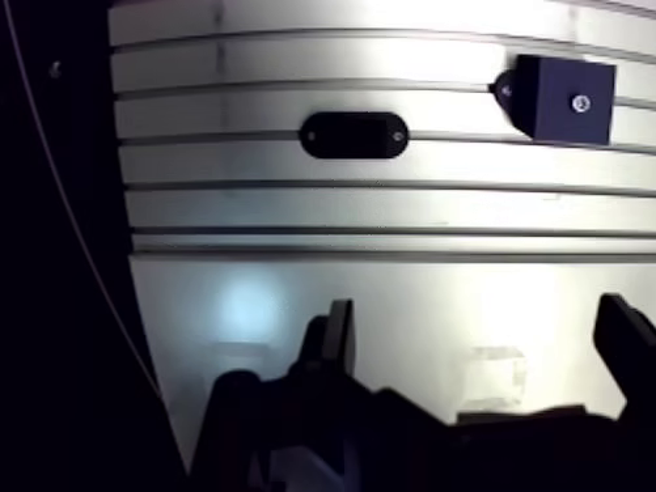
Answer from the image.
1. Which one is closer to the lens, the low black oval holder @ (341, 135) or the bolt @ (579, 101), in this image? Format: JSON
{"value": "bolt"}
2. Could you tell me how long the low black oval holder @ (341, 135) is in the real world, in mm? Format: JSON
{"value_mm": 105}
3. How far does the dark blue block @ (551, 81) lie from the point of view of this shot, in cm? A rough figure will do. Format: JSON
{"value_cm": 39}
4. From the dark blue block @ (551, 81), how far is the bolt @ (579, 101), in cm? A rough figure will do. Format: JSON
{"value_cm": 3}
